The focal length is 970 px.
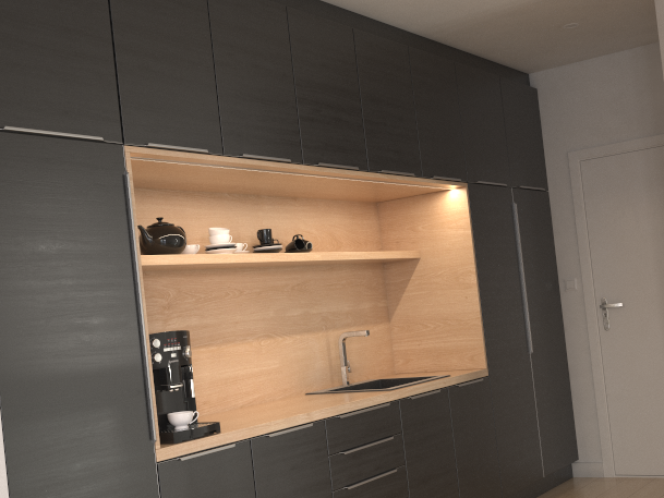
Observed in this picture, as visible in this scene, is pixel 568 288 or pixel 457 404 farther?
pixel 568 288

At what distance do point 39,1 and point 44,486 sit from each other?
1519 millimetres

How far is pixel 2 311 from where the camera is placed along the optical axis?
9.24 ft

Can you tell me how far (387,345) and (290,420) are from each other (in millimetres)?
1882

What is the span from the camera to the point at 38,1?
3.09m

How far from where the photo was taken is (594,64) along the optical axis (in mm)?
6311

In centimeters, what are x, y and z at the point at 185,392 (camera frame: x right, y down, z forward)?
(-55, 54, 361)

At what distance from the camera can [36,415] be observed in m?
2.87

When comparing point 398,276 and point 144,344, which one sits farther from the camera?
point 398,276

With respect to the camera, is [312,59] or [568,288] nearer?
[312,59]

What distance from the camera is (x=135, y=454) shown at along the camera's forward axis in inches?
125

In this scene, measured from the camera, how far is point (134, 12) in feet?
11.3

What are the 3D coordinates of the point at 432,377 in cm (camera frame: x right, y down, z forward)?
(54, 69, 515)

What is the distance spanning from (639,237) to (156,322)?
3.37 m

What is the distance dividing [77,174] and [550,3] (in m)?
2.89

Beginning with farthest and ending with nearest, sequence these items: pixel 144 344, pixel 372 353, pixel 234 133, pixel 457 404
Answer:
pixel 372 353 → pixel 457 404 → pixel 234 133 → pixel 144 344

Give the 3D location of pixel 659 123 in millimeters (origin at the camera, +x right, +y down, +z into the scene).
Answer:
(2023, -773, 6079)

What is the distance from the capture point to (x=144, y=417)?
3.22 metres

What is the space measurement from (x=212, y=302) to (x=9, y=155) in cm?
169

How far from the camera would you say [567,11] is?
5194 millimetres

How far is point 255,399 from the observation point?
464cm

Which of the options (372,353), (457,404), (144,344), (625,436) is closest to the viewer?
(144,344)

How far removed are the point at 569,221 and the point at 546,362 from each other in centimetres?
96
